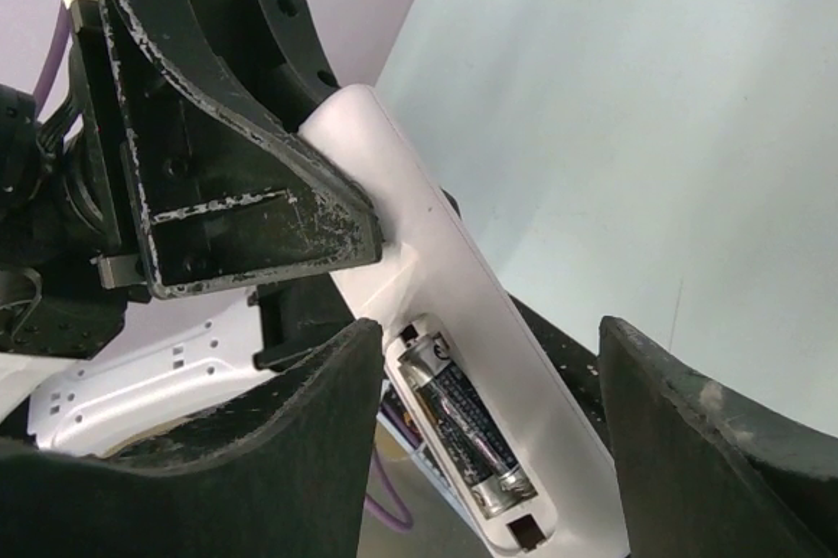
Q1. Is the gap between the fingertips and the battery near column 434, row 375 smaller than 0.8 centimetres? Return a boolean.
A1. False

